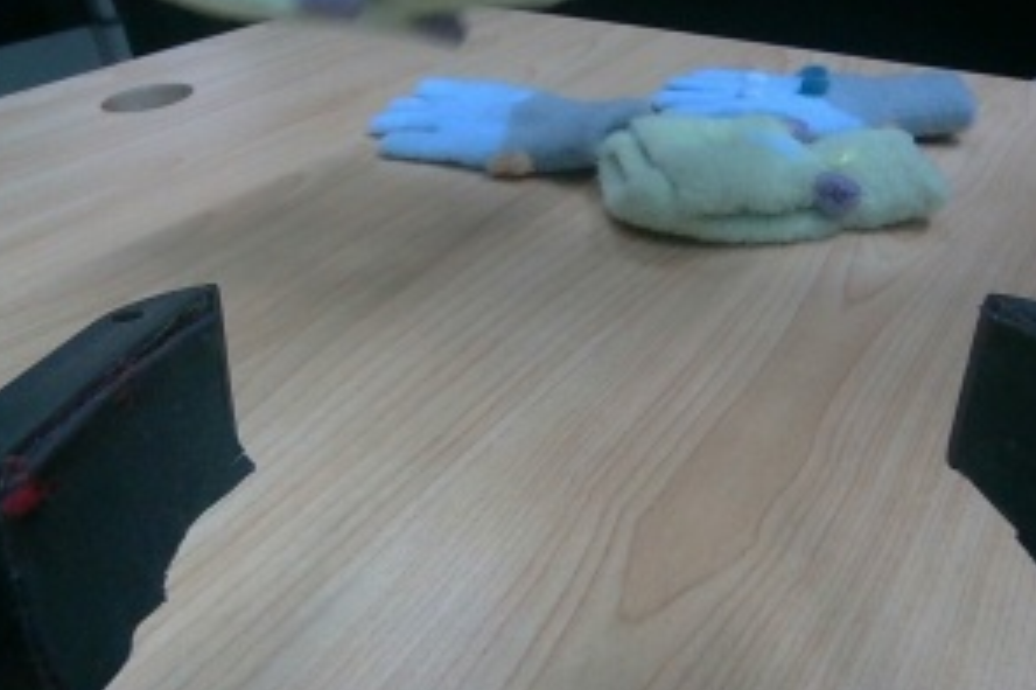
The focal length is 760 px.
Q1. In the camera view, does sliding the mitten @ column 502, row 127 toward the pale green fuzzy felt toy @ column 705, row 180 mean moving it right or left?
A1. right

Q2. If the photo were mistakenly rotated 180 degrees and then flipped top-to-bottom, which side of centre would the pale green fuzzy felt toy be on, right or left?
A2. left

